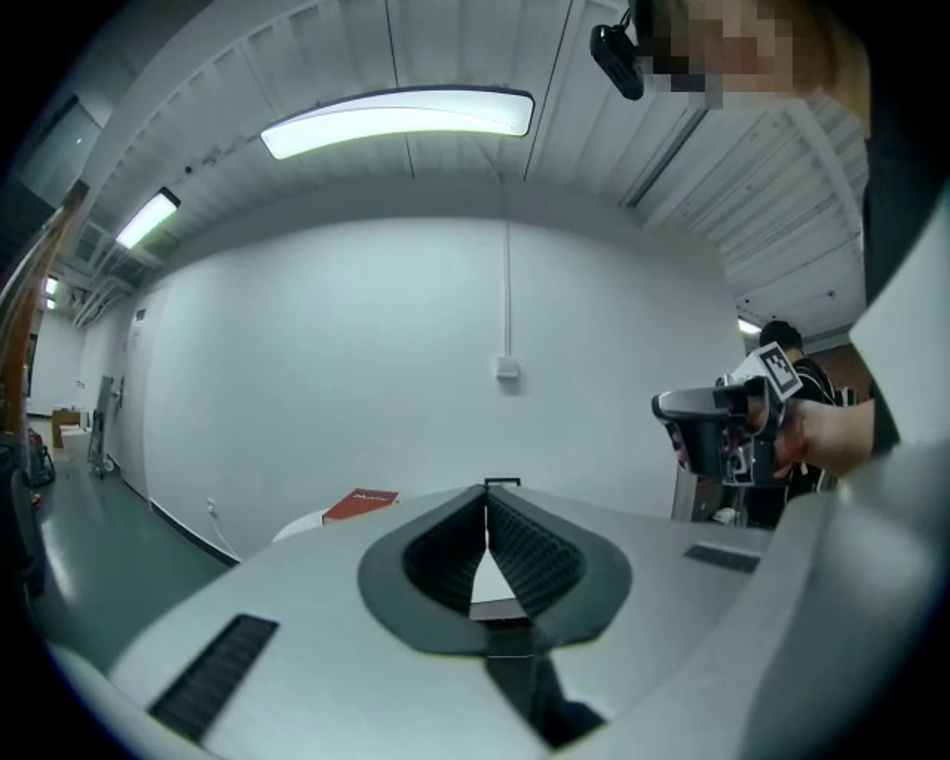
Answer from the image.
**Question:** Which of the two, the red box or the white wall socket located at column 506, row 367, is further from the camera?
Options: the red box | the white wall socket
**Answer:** the white wall socket

